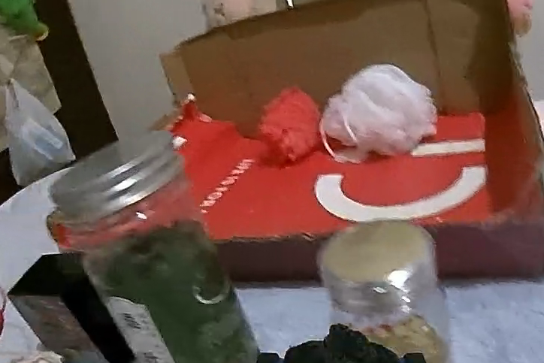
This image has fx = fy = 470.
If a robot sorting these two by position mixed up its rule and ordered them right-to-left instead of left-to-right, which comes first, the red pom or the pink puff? The pink puff
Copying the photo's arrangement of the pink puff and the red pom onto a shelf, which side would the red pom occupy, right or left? Left
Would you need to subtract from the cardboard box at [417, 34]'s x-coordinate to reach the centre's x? Yes
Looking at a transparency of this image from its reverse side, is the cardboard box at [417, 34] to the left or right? Left
